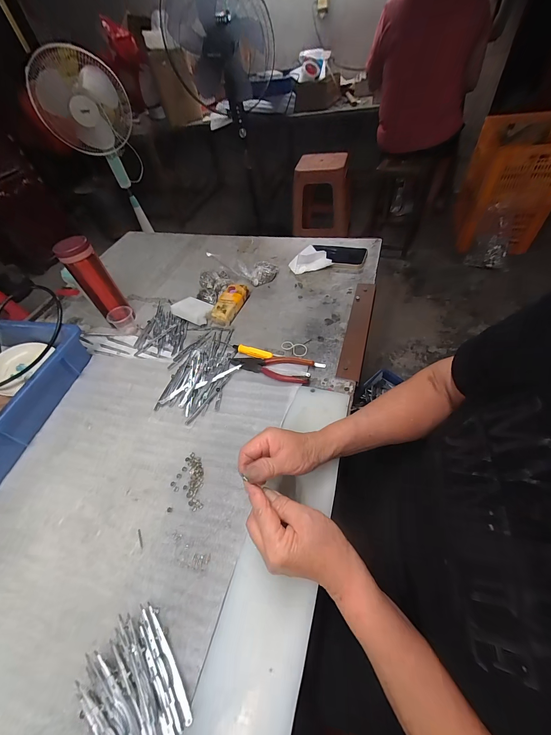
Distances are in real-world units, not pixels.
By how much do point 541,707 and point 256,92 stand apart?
1923 millimetres

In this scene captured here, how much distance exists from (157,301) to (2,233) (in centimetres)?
185.6

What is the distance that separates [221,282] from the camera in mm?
658

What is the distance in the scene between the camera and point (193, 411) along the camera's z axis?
47.1 centimetres

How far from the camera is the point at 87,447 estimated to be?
45.5cm

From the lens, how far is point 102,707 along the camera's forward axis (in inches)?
10.42

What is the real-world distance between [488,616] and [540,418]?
137 millimetres

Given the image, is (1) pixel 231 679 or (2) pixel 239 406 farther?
(2) pixel 239 406

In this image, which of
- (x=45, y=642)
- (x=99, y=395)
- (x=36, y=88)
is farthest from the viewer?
(x=36, y=88)

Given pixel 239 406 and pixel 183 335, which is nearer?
pixel 239 406

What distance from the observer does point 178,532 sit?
1.197ft

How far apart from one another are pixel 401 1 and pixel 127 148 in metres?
1.390

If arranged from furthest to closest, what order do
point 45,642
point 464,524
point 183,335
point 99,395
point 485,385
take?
point 183,335 → point 99,395 → point 45,642 → point 485,385 → point 464,524

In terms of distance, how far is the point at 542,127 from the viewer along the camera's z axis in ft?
3.653

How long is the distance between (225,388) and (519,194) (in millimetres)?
1495

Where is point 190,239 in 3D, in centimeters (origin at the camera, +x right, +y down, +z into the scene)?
(-24.6, -37.2, 82.7)

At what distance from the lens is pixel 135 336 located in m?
0.611

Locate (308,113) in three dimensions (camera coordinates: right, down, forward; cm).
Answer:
(16.5, -125.9, 141.3)

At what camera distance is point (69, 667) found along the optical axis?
0.979ft

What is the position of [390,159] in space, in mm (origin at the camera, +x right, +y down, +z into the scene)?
(519, -938, 1290)

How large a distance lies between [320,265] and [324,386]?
1.063 ft

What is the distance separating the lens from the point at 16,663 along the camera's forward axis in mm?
305

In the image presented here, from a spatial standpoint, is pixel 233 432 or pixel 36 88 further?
pixel 36 88
